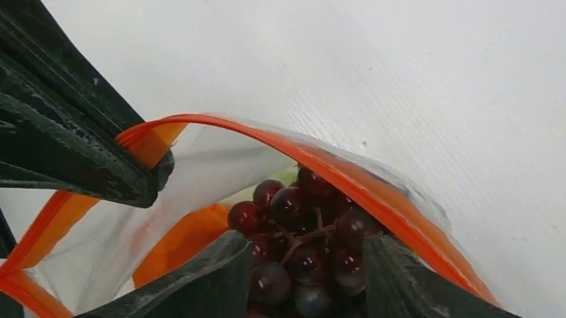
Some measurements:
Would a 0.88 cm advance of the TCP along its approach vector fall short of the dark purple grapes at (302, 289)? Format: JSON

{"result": true}

